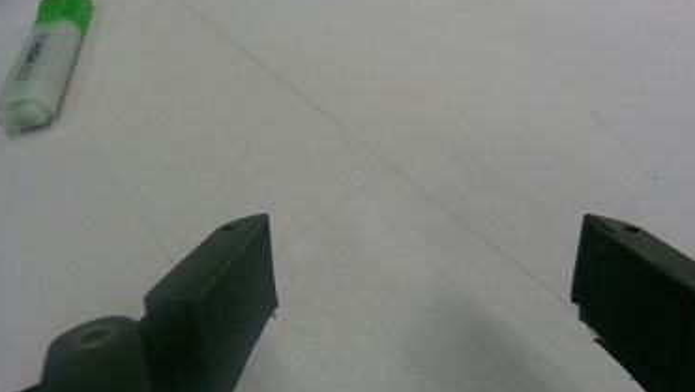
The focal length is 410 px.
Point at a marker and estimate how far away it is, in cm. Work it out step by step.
Position in the image: (32, 89)
Edges: (22, 50), (70, 72)
Apparent span = √((70 - 22)² + (72 - 50)²) = 53 px
Actual span ≈ 2.7 cm
Depth = focal length × actual span / apparent span = 410 × 2.7 / 53 = 20.9 cm
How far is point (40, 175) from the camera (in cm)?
18.7
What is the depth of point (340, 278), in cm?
14.9
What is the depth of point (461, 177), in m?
0.172
